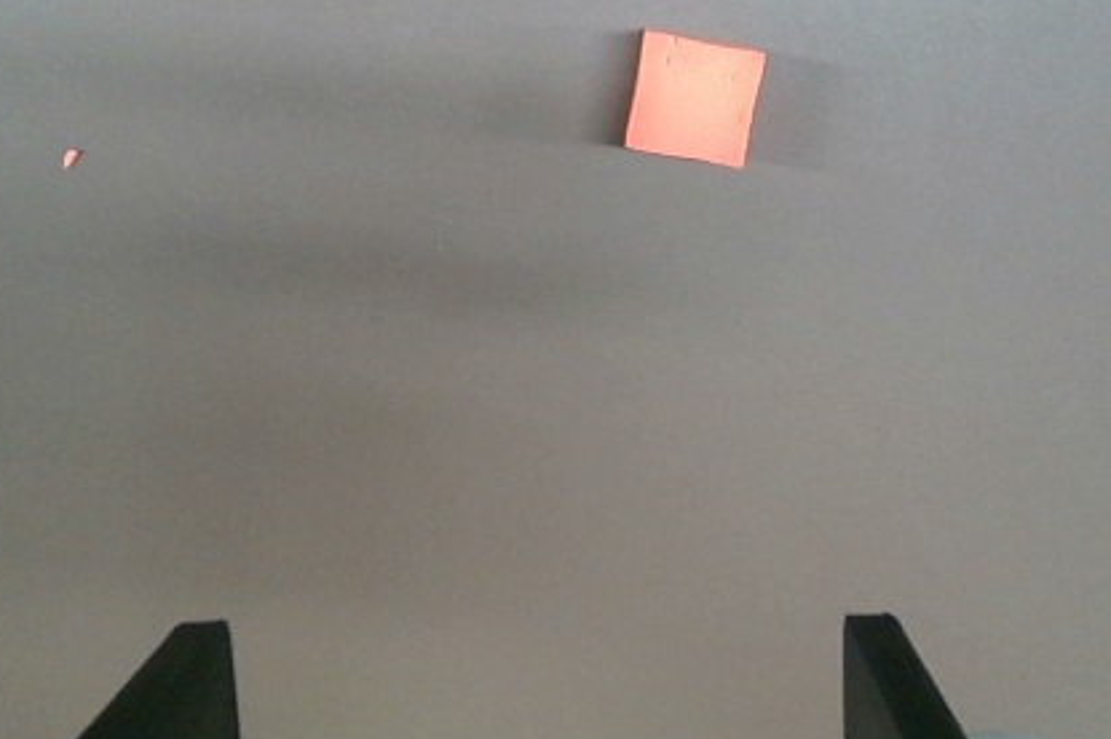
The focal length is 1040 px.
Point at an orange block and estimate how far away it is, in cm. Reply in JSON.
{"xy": [694, 103], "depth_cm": 52.6}
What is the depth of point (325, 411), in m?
0.64
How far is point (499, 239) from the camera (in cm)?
60.9
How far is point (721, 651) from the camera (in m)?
0.67
